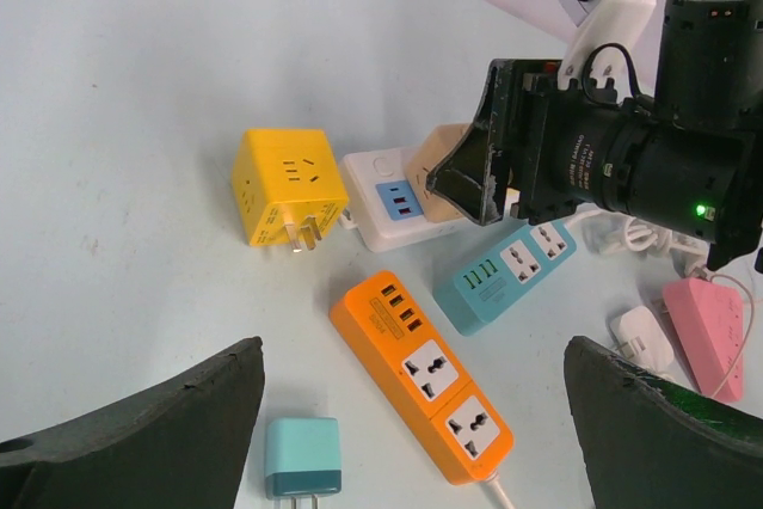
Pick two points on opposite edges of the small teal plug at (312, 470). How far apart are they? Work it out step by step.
Physical size ≈ 4.4 cm
Edges: (264, 470), (340, 470)
Apparent size = 340 − 264 = 76 px
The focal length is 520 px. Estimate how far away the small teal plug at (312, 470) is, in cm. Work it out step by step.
Depth = focal length × physical size ÷ apparent size = 520 × 4.4 ÷ 76 = 30.1 cm
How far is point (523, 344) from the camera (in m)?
0.451
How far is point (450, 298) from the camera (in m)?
0.410
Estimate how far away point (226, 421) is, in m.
0.119
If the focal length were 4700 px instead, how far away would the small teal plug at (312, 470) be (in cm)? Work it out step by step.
Depth = focal length × physical size ÷ apparent size = 4700 × 4.4 ÷ 76 = 272.1 cm
